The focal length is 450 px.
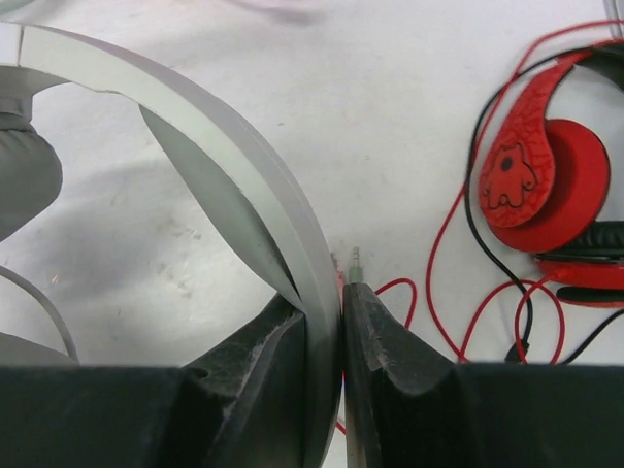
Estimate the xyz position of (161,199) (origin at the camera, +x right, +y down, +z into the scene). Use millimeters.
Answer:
(-96, -22, 293)

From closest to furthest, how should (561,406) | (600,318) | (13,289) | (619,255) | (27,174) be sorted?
(561,406)
(27,174)
(619,255)
(13,289)
(600,318)

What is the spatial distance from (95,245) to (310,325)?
8.82 inches

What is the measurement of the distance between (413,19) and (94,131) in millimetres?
231

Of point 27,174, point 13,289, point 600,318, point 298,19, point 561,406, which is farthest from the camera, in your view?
point 600,318

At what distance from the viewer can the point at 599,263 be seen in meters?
0.26

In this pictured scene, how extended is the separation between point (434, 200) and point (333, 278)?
0.717ft

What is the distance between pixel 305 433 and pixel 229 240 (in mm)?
52

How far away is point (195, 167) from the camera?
111mm

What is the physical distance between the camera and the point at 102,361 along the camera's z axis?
28.7 cm

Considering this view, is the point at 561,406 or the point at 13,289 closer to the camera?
the point at 561,406

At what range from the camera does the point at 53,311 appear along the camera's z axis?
0.28 metres

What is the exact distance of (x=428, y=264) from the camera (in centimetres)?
31.5

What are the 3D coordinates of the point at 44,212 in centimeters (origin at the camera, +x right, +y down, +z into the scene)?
(-16.5, -1.3, 28.4)

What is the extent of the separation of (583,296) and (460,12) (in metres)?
0.22

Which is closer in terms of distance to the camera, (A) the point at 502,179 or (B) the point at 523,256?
(A) the point at 502,179

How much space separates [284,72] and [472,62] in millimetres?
140

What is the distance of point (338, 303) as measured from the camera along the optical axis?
0.12 metres

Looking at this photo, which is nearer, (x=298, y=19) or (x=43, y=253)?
(x=43, y=253)

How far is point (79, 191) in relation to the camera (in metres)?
0.29

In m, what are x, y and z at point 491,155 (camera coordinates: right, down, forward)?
(0.117, -0.051, 0.286)

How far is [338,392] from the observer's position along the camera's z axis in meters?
0.12

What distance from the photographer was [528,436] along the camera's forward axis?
0.097ft
